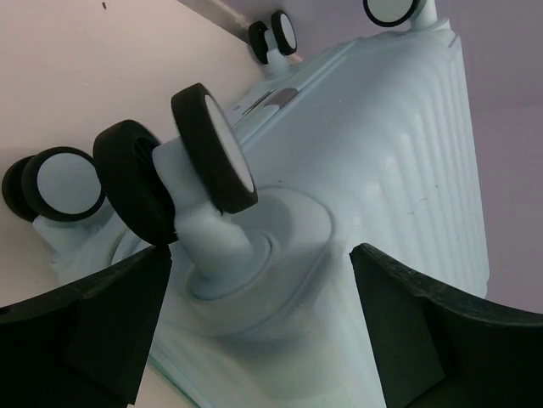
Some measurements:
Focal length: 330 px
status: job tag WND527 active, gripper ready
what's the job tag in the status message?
it's WND527
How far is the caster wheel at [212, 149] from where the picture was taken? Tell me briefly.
10.6 cm, roughly.
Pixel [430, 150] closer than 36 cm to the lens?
Yes
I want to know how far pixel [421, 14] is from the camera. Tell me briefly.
Pixel [421, 14] sits about 30.9 cm away.
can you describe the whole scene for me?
a pale blue, ribbed hard-shell suitcase is tipped so its wheeled base faces the camera. its wheels have black rims and pale centers, and one pair is close up in the middle. two dark gripper fingers reach in from the lower corners, with plain pale surfaces behind the suitcase.
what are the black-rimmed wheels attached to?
they're attached to the bottom of a pale blue suitcase.
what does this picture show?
it shows the wheeled underside of a light blue suitcase, with two black gripper fingers in front of it.
